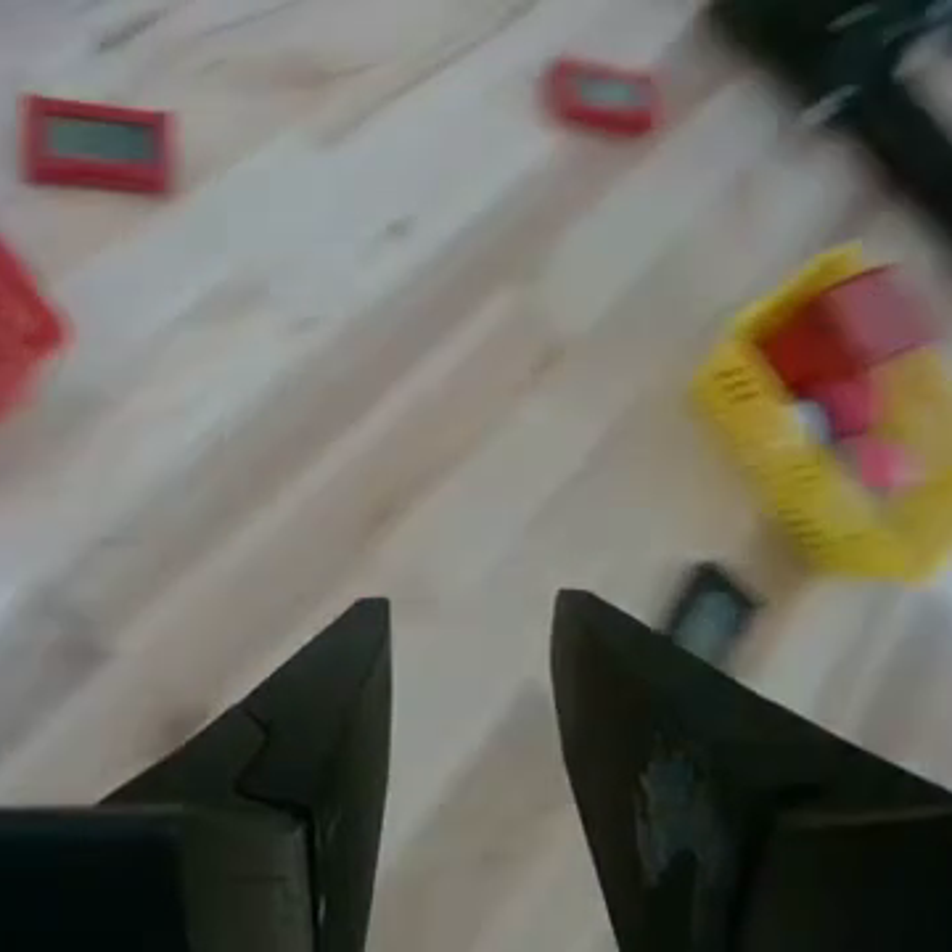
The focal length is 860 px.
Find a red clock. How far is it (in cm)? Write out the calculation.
Pixel: (93, 144)
Edge pixels: (24, 138), (171, 152)
Apparent size = √((171 - 24)² + (152 - 138)²) = 148 px
Real size ≈ 6.1 cm
Distance = focal length × real size / apparent size = 860 × 6.1 / 148 = 35.4 cm
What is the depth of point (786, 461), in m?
0.421
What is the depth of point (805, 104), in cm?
57.3
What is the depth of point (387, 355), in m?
0.403
